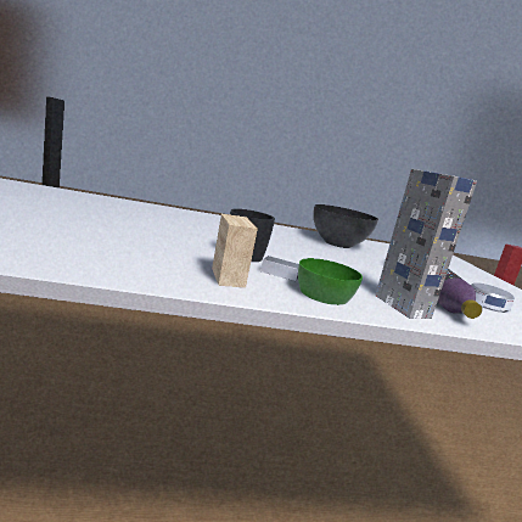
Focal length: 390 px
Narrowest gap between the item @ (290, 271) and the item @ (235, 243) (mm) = 52
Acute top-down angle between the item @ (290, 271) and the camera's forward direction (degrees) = 76
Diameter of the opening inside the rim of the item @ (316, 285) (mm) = 110
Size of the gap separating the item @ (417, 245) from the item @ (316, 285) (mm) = 60
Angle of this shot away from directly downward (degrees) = 74
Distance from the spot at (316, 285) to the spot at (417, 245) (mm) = 188
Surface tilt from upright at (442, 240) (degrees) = 0
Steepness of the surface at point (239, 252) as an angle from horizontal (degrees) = 90
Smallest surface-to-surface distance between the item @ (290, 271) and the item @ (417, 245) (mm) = 150
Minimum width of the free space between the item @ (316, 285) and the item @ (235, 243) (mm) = 92
